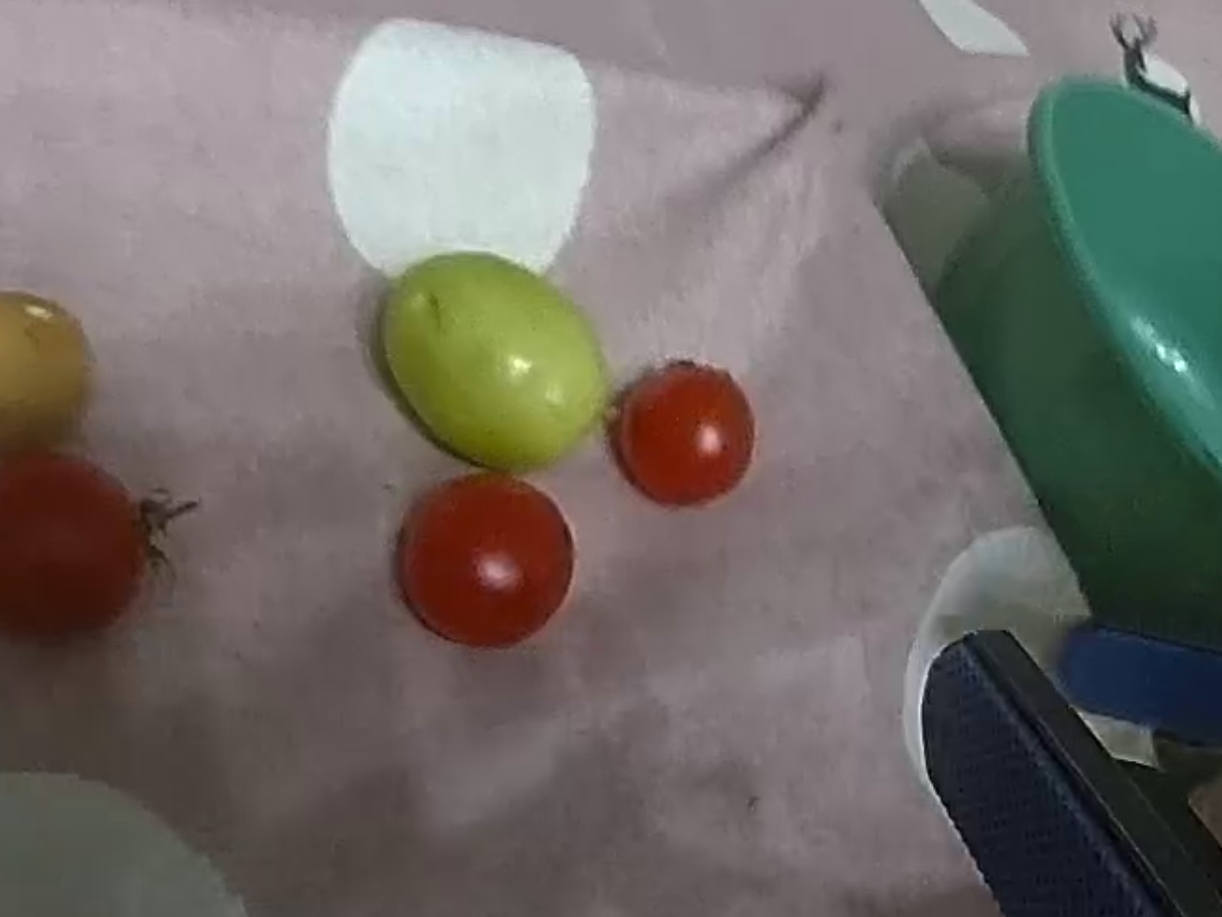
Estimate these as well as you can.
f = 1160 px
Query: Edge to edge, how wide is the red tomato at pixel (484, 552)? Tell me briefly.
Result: 1.1 inches or so.
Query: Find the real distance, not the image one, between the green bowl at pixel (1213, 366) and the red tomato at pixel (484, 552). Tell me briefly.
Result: Roughly 12.3 inches in a straight line.
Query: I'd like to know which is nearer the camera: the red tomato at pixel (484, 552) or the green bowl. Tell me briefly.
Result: The red tomato, I think.
